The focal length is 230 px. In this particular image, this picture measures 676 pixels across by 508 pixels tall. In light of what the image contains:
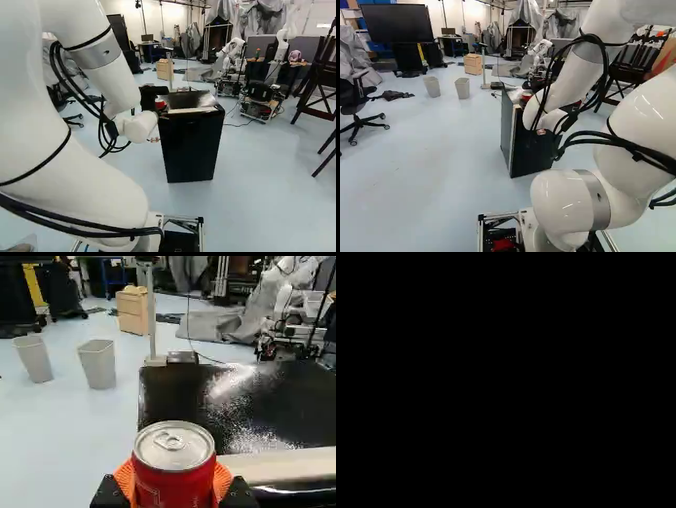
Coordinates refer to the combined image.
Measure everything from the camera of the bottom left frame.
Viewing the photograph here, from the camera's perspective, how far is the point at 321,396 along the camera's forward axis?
1.535 ft

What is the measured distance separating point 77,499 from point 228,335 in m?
2.824

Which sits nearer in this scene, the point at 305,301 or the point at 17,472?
the point at 17,472

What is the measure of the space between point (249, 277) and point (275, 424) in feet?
18.300

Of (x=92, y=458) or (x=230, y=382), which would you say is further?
(x=92, y=458)

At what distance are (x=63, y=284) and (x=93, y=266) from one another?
2.629m

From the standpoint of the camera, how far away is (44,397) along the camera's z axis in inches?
83.34

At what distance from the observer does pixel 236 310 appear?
15.162 feet

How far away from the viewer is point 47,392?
7.215 feet

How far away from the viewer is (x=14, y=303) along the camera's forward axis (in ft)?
12.362

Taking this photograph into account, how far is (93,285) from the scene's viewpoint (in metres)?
7.035

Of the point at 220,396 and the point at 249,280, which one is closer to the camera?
the point at 220,396

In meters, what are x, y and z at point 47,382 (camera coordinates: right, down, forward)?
(-1.178, 0.022, 2.365)

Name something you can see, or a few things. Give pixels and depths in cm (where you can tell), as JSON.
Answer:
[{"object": "fridge", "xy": [275, 402], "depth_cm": 45.5}, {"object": "red can", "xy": [174, 507]}]

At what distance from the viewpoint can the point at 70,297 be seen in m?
4.595

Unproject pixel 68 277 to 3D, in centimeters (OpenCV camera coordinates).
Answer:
(-169.5, -174.7, 444.5)

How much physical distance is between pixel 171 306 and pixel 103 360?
151.48 inches

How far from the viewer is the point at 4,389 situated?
2.259m
